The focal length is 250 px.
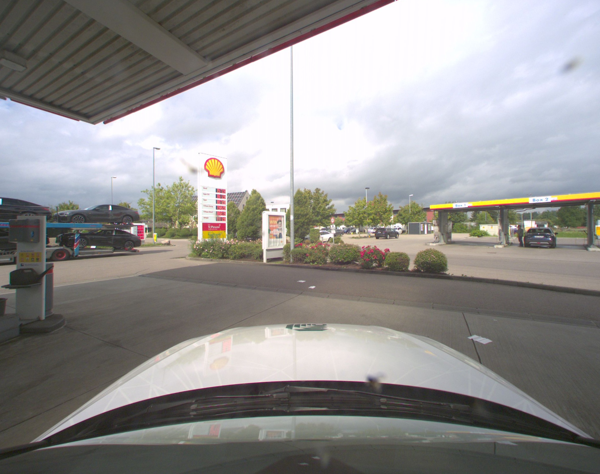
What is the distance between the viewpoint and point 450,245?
2221 centimetres

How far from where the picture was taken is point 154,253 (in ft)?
67.0

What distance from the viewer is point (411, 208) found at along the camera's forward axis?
54325 mm

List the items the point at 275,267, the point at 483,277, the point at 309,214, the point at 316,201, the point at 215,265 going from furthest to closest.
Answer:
the point at 316,201 > the point at 309,214 > the point at 215,265 > the point at 275,267 > the point at 483,277

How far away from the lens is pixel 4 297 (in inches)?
150

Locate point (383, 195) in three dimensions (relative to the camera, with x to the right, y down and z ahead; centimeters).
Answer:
(1406, -692, 4162)

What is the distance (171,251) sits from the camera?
22289 mm

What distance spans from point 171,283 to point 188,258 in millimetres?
8160

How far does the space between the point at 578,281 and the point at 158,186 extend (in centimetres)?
8011

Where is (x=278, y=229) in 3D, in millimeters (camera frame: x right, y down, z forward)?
(-1171, -438, 13812)

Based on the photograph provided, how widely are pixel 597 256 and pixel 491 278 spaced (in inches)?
498

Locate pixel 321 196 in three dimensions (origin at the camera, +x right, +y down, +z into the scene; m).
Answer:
(2.86, -5.30, 32.89)

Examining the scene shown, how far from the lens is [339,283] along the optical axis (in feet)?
24.1

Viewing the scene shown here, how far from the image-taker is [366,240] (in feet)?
105

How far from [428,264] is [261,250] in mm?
8516

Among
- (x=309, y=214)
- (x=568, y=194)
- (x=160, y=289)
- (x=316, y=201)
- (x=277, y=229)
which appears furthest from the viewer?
(x=316, y=201)

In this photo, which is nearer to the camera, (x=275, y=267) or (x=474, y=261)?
(x=275, y=267)

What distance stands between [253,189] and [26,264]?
3087 cm

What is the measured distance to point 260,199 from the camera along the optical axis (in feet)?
110

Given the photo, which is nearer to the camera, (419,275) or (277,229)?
(419,275)

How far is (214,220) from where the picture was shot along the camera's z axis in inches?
698

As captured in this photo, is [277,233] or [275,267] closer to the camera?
[275,267]

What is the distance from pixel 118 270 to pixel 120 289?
4.97m
